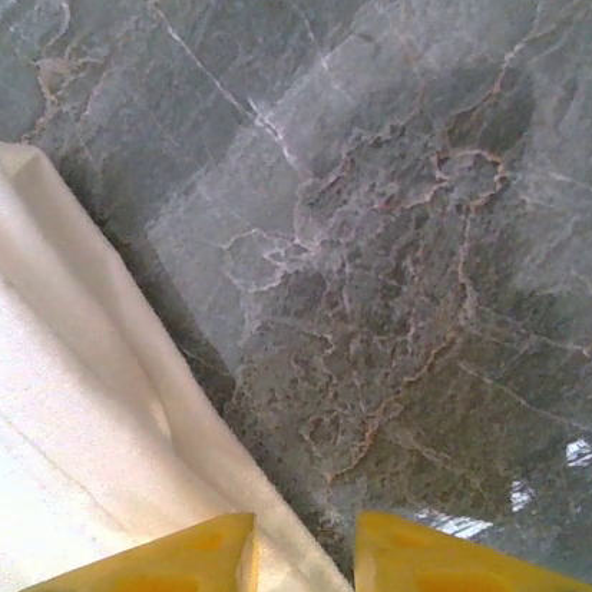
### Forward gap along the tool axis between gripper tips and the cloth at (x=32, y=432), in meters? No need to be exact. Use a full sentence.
Along where the gripper points, the separation between its tips and the cloth at (x=32, y=432) is 0.01 m.

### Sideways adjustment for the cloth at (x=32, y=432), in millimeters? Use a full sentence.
The side offset from the fingertips to the cloth at (x=32, y=432) works out to 47 mm left.

